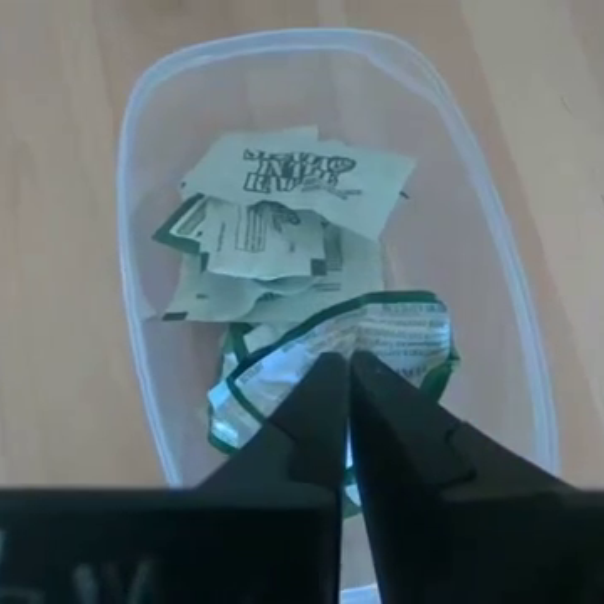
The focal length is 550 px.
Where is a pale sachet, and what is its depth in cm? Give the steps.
Location: (326, 177)
Endpoints: (207, 153), (398, 200)
Span in the image = √((398 - 207)² + (200 - 153)²) = 197 px
Actual span ≈ 6.1 cm
Depth = focal length · actual span / span in the image = 550 · 6.1 / 197 = 17.0 cm
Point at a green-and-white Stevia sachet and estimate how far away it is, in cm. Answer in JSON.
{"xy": [415, 343], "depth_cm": 12.1}
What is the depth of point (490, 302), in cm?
18.1
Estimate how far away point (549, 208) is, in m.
0.202
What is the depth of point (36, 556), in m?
0.035
